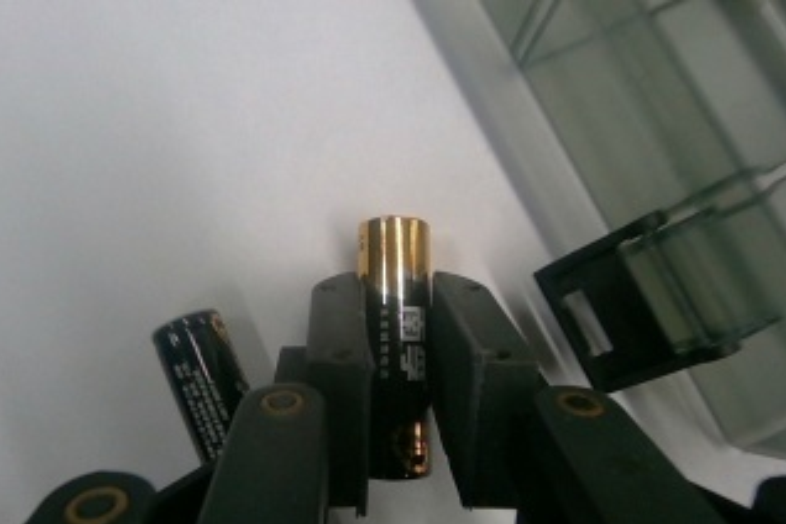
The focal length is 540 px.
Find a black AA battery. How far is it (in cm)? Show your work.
Location: (191, 339)
Endpoints: (176, 396), (241, 371)
Size in pixels = sqrt((241 - 176)**2 + (396 - 371)**2) = 70 px
True size ~ 1.3 cm
Depth = focal length * true size / size in pixels = 540 * 1.3 / 70 = 10.0 cm
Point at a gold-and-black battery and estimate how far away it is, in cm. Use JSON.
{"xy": [394, 236], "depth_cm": 9.0}
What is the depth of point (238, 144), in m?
0.123
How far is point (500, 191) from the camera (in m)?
0.121
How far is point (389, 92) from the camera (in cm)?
12.5
